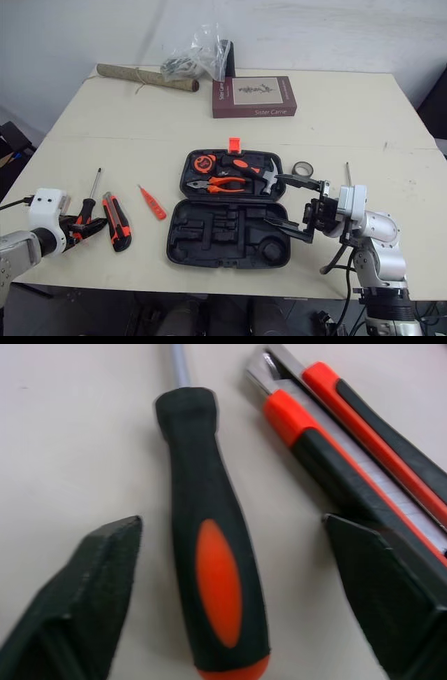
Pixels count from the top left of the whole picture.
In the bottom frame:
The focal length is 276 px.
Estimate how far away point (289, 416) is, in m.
0.10
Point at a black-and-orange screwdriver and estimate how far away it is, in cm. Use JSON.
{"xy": [213, 575], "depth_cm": 8.1}
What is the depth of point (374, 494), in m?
0.09
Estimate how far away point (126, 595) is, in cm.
7.8
